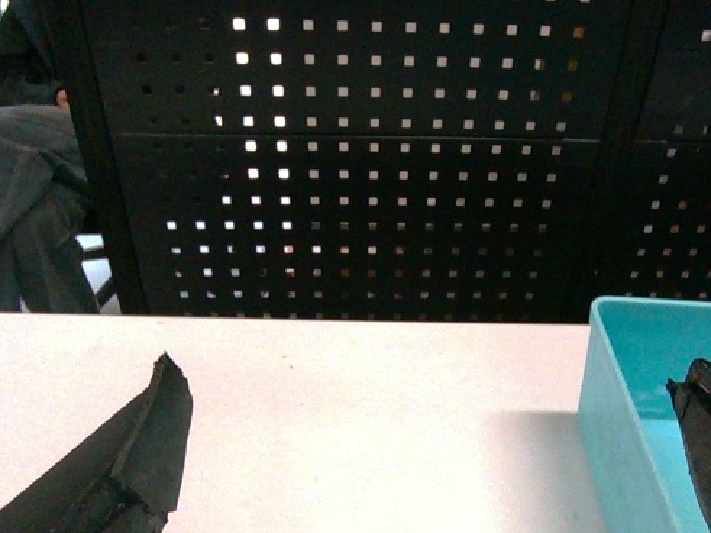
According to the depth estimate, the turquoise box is 29.3 cm from the camera.
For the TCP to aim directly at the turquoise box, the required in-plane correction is 11.7 cm right and 16.1 cm down.
